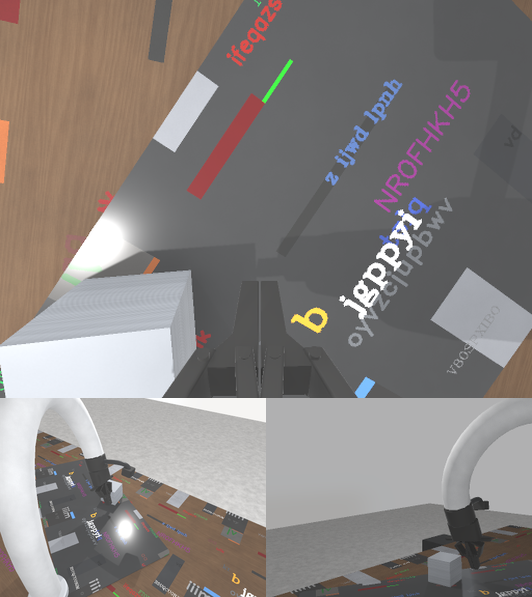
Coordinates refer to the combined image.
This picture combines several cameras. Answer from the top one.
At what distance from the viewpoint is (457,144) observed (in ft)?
0.627

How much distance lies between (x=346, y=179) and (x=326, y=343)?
0.119 metres

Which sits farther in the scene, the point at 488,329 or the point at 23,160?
the point at 488,329

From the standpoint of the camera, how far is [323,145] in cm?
17.8

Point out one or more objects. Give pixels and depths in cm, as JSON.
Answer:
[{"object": "block", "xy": [105, 340], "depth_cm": 10.9}]

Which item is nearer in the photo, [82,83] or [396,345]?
[82,83]

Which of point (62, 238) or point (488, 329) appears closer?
point (62, 238)

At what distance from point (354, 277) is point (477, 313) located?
10.9 centimetres

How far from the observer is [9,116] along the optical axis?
0.503 ft

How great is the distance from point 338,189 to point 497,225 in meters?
0.129

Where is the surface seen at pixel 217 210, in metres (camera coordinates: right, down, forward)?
(-0.032, 0.007, 0.173)

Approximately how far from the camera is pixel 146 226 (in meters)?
0.168

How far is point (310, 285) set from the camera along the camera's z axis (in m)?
0.188

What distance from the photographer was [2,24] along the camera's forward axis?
148 mm

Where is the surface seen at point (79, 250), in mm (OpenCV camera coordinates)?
(-113, 31, 164)

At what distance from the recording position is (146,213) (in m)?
0.167

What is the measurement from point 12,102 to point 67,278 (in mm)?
106

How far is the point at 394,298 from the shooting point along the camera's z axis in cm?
19.8
